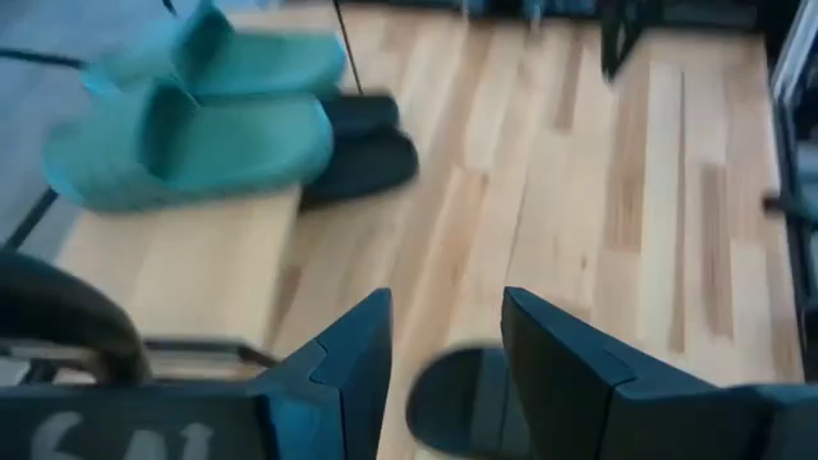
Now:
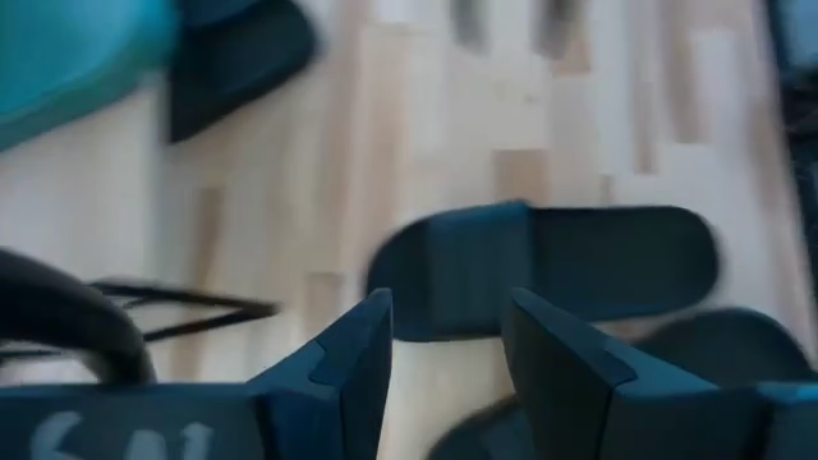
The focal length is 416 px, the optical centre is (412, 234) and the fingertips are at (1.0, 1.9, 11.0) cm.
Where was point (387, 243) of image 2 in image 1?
[434, 363]
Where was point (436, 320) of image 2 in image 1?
[474, 441]
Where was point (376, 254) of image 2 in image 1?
[421, 373]
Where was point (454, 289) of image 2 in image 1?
[495, 420]
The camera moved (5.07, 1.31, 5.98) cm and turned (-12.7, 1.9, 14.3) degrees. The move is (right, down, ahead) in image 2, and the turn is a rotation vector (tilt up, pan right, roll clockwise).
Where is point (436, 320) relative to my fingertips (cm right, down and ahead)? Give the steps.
In image 1: (474, 441)
Lens distortion: small
Corrected for the turn = (474, 441) rotated by (12.7, -1.9, -14.3) degrees = (490, 318)
Disparity in x = 490 − 436 = 54 px
Pixels from centre = 490 − 412 = 78 px
Depth = (focal length × move right − pixels from centre × move ahead) / disparity = (416 × 5.07 − 78 × 5.98) / 54 = (2109.12 − 466.44) / 54 = 1642.68 / 54 = 30.4 cm
Right of the camera = (x − centre x) × depth / focal length = (436 − 412) × 30.4 / 416 = 1.8 cm
Down from the camera = (y − centre y) × depth / focal length = (320 − 234) × 30.4 / 416 = 6.3 cm
From the fingertips = (right, down, depth) − fingertips = (1.8, 6.3, 30.4) − (1.0, 1.9, 11.0) = (0.8, 4.4, 19.4) cm
Between the fingers? no
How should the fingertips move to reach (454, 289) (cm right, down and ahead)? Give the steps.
In image 1: (495, 420)
Lens distortion: small
Corrected for the turn = (495, 420) rotated by (12.7, -1.9, -14.3) degrees = (505, 296)
Disparity in x = 505 − 454 = 51 px
Pixels from centre = 505 − 412 = 93 px
Depth = (focal length × move right − pixels from centre × move ahead) / disparity = (416 × 5.07 − 93 × 5.98) / 51 = (2109.12 − 556.14) / 51 = 1552.98 / 51 = 30.5 cm
Right of the camera = (x − centre x) × depth / focal length = (454 − 412) × 30.5 / 416 = 3.1 cm
Down from the camera = (y − centre y) × depth / focal length = (289 − 234) × 30.5 / 416 = 4.0 cm
From the fingertips = (right, down, depth) − fingertips = (3.1, 4.0, 30.5) − (1.0, 1.9, 11.0) = (2.1, 2.1, 19.5) cm
Between the fingers? no
